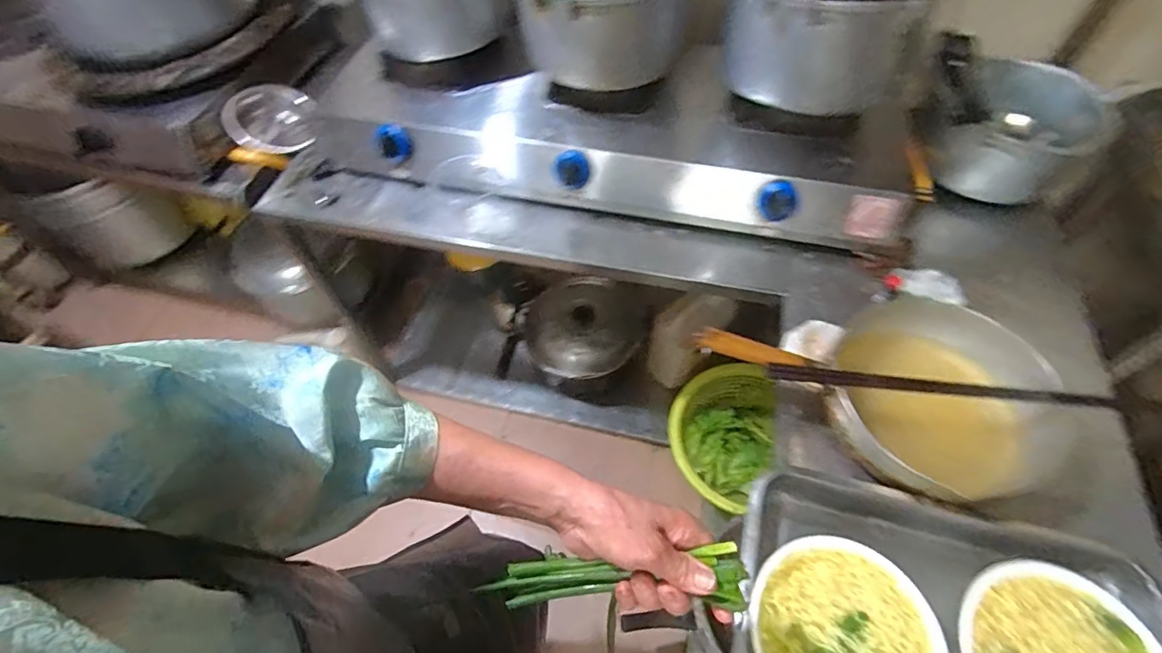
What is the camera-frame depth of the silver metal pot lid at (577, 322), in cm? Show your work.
Edges: (522, 327), (647, 328)
Physical size across the line of sight ≈ 31.2 cm
Size in the image = √((647 - 522)² + (328 - 327)²) = 125 px
Focal length ≈ 520 px
Distance = focal length · physical size / size in the image = 520 · 31.2 / 125 = 129.8 cm
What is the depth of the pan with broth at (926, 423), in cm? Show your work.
Edges: (832, 418), (1072, 417)
Physical size across the line of sight ≈ 28.4 cm
Size in the image = √((1072 - 832)² + (418 - 417)²) = 240 px
Distance = focal length · physical size / size in the image = 520 · 28.4 / 240 = 61.5 cm
